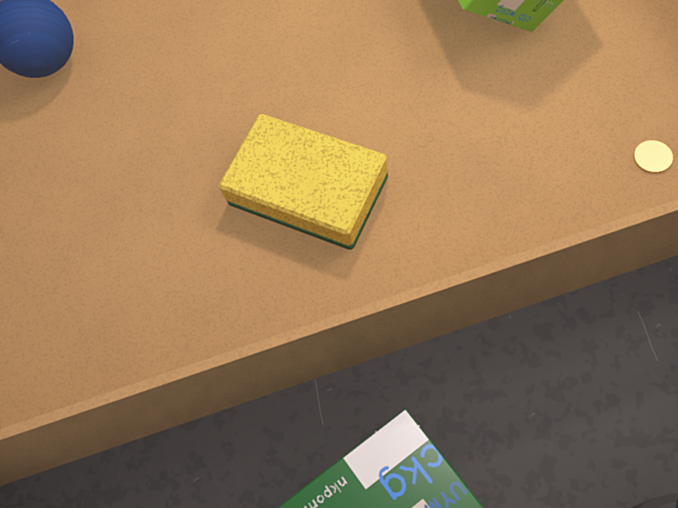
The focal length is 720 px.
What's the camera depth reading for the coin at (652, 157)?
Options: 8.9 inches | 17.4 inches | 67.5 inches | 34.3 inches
17.4 inches
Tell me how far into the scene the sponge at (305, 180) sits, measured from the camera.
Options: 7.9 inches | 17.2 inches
17.2 inches
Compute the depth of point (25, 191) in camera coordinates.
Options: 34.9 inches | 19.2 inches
19.2 inches
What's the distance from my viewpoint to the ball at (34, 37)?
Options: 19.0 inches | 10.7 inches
19.0 inches
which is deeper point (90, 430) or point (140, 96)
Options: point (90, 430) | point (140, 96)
point (140, 96)
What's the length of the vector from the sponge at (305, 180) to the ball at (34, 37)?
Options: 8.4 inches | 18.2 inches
8.4 inches
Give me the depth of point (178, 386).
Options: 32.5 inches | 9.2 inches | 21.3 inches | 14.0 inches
14.0 inches
